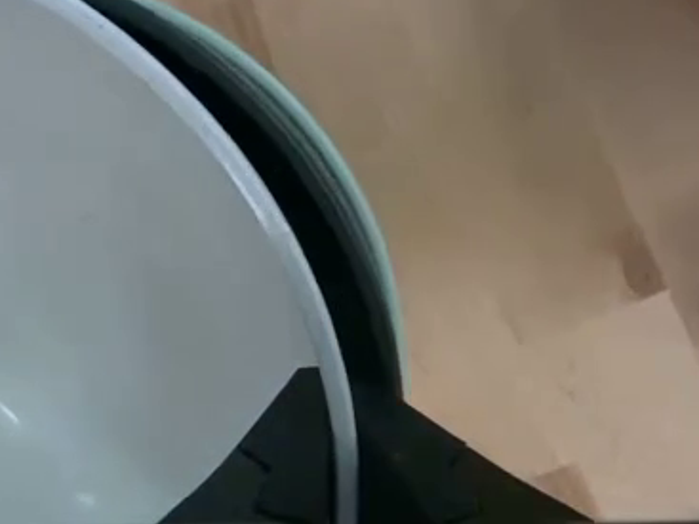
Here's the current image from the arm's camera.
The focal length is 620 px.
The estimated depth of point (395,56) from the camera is 0.178 m.
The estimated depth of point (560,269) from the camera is 0.187 m.
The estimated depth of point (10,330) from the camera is 0.126 m.
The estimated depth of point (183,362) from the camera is 0.120 m.
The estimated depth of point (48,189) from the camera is 0.114 m.
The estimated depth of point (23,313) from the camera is 0.125 m.
